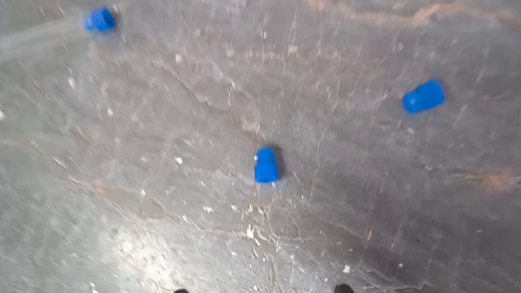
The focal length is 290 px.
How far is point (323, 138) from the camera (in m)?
0.203
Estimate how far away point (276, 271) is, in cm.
19.2
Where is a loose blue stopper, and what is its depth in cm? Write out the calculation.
Pixel: (266, 164)
Edge pixels: (266, 146), (266, 183)
Span in pixels = 183 − 146 = 37 px
Actual span ≈ 2.3 cm
Depth = focal length × actual span ÷ span in pixels = 290 × 2.3 ÷ 37 = 18.0 cm
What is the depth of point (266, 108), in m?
0.214
